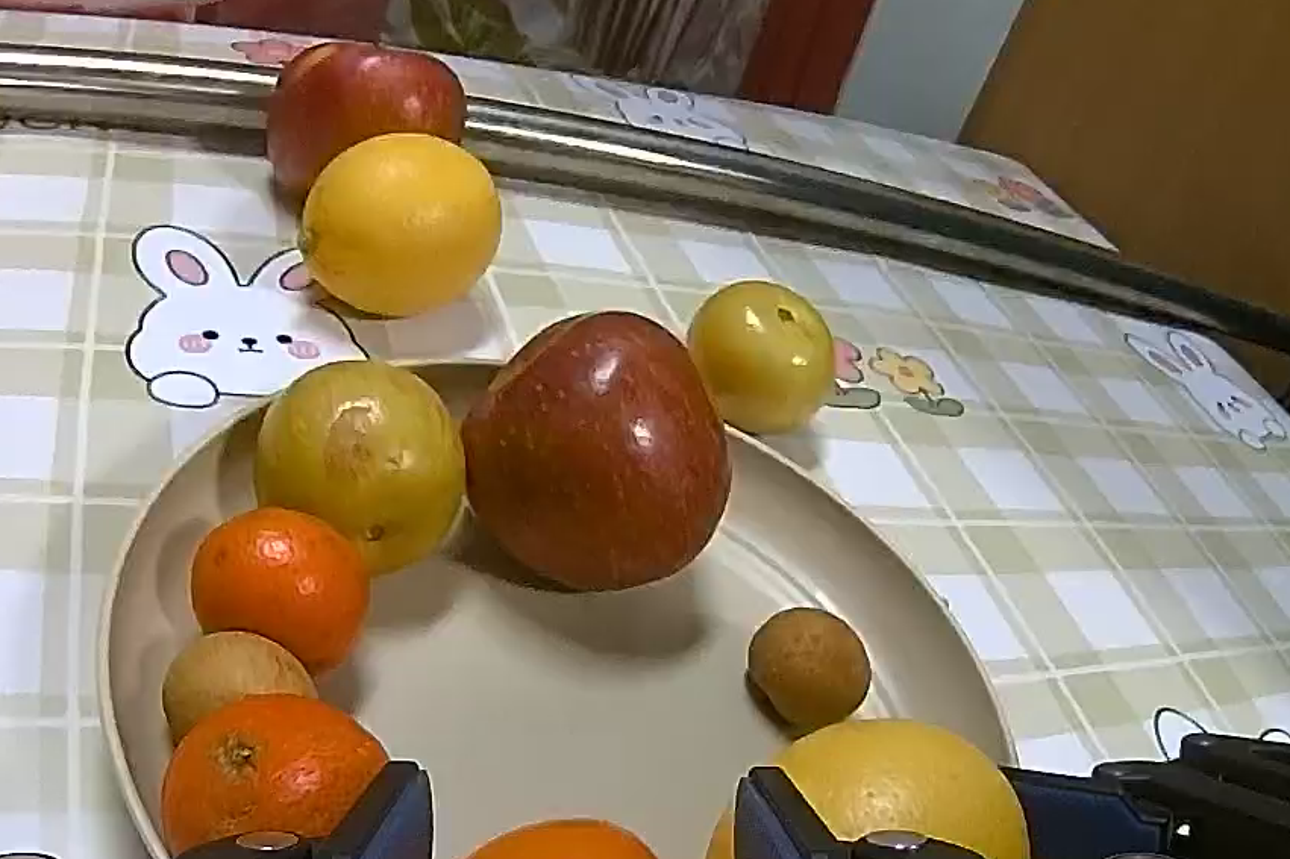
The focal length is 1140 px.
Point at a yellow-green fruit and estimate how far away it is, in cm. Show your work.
Location: (761, 356)
Edge pixels: (731, 284), (801, 427)
Size in pixels = sqrt((801 - 731)^2 + (427 - 284)^2) = 159 px
Actual size ≈ 4.9 cm
Depth = focal length * actual size / size in pixels = 1140 * 4.9 / 159 = 35.1 cm
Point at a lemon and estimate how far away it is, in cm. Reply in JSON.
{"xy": [402, 223], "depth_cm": 31.3}
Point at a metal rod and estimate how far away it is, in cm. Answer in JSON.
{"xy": [751, 167], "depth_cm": 46.6}
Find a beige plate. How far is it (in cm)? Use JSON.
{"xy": [569, 712], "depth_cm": 24.5}
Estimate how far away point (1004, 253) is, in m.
0.52
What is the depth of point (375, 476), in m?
0.23
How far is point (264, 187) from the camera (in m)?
0.38
